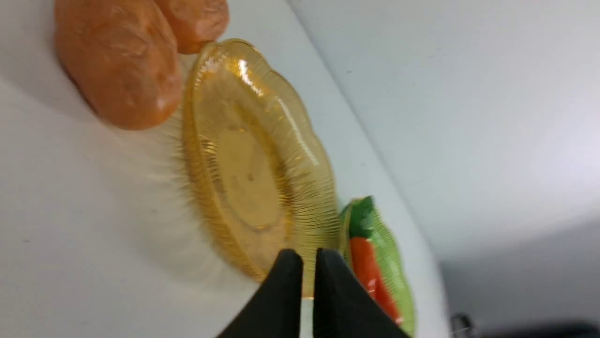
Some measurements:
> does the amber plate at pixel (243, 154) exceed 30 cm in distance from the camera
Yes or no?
Yes
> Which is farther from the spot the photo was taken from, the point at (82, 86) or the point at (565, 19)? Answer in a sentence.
The farther one is the point at (565, 19).
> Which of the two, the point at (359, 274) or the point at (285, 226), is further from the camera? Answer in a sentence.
The point at (359, 274) is the farther one.
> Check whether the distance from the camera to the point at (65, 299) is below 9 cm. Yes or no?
No
